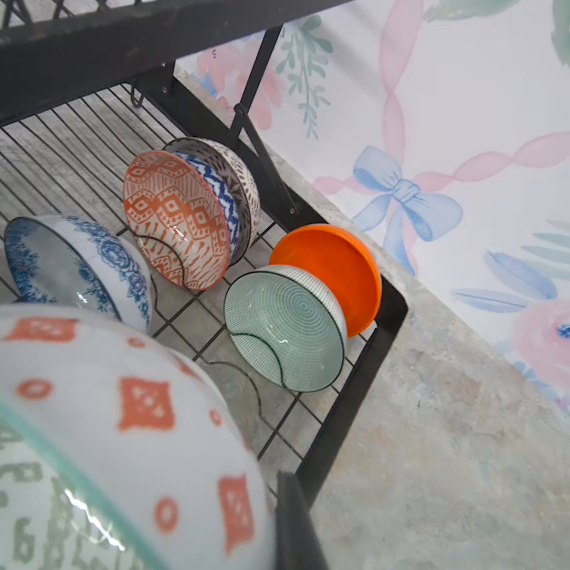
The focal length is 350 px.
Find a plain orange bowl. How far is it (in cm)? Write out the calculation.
Location: (324, 249)
Edge pixels: (293, 231), (377, 310)
Apparent span = sqrt((377 - 293)**2 + (310 - 231)**2) = 115 px
Real span ~ 10.3 cm
Depth = focal length * real span / apparent span = 350 * 10.3 / 115 = 31.3 cm
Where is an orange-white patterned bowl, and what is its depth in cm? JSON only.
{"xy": [177, 219], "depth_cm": 35.1}
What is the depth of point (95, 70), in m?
0.11
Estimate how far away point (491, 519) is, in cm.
36.7
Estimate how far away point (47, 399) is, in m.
0.05
